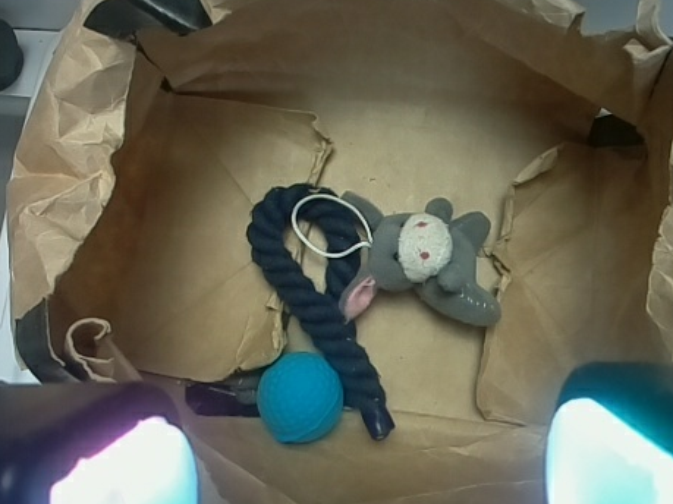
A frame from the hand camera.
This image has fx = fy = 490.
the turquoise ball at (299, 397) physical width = 1.5 inches.
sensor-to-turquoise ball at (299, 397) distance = 8.3 inches.
